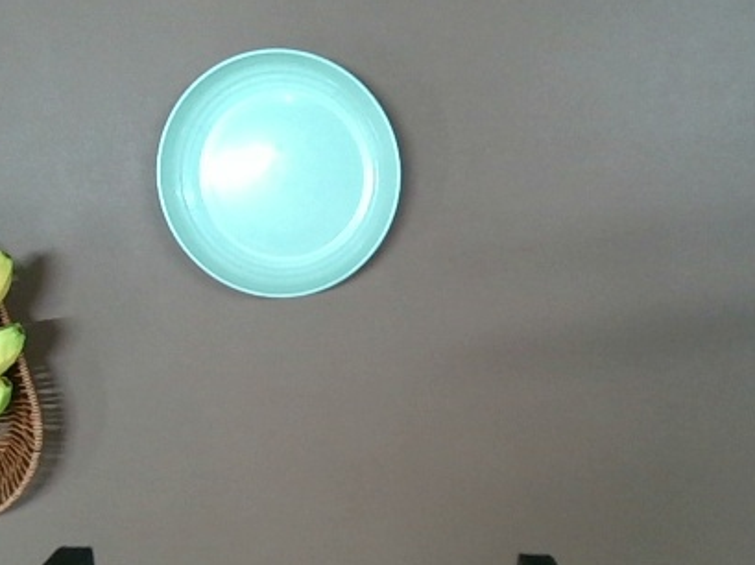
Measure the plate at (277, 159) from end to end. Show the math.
Real size ≈ 19.8 cm
Edge pixels: (278, 48), (278, 296)
Size in pixels = 296 - 48 = 248 px
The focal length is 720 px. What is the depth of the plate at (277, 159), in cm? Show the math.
Distance = focal length × real size / size in pixels = 720 × 19.8 / 248 = 57.5 cm
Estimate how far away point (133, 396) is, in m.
0.644
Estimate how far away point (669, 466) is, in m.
0.648
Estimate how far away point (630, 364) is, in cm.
63.1
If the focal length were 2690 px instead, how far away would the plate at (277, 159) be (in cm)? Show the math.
Distance = focal length × real size / size in pixels = 2690 × 19.8 / 248 = 214.8 cm
